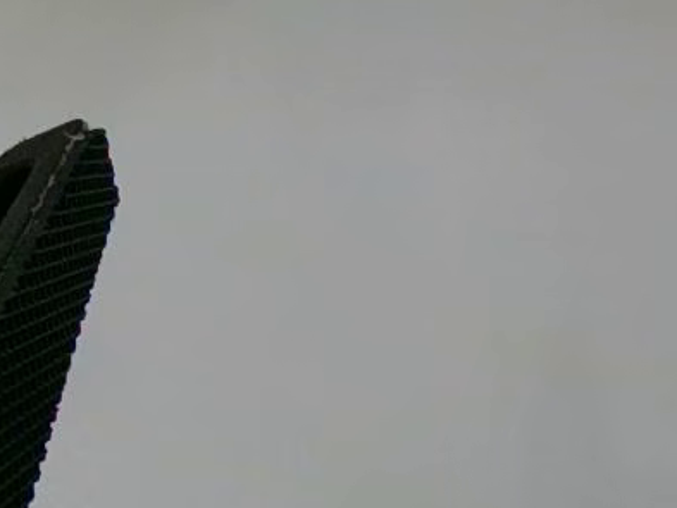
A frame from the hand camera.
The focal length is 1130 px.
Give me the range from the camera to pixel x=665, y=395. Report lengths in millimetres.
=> around 346 millimeters
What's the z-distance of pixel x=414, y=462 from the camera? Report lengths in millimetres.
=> around 320 millimeters
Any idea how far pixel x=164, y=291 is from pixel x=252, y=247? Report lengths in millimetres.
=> around 36 millimeters
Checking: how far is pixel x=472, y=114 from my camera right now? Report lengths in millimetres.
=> around 458 millimeters
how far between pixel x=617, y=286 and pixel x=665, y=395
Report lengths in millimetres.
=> around 50 millimeters
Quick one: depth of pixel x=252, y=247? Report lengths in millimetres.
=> around 393 millimeters
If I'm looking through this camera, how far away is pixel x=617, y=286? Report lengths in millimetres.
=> around 383 millimeters
